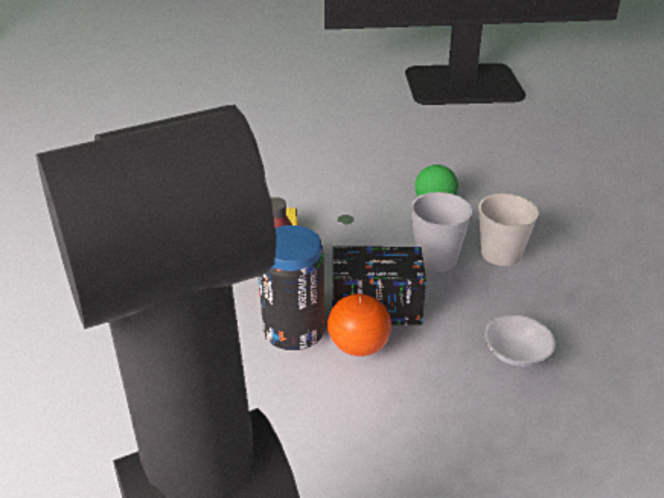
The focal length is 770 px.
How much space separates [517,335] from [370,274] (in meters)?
0.198

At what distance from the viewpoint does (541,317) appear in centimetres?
101.9

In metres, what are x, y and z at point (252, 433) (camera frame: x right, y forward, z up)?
(-0.056, 0.542, -0.128)

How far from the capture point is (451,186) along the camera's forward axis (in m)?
1.181

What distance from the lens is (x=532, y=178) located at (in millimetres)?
1287

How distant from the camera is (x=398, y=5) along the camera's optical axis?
4.773 feet

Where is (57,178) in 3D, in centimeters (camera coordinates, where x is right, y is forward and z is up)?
(-14.0, 38.4, 3.6)

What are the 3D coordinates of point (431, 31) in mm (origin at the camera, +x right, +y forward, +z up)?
(235, 1807, 514)

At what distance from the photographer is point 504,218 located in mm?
1125

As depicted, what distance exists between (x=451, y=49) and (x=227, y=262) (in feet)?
4.012

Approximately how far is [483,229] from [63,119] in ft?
2.804

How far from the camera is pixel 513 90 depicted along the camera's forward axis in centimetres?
152.8

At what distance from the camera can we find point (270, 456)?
539mm

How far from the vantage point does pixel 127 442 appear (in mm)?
852

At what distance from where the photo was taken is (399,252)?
3.289 feet

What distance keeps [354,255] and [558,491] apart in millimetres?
362
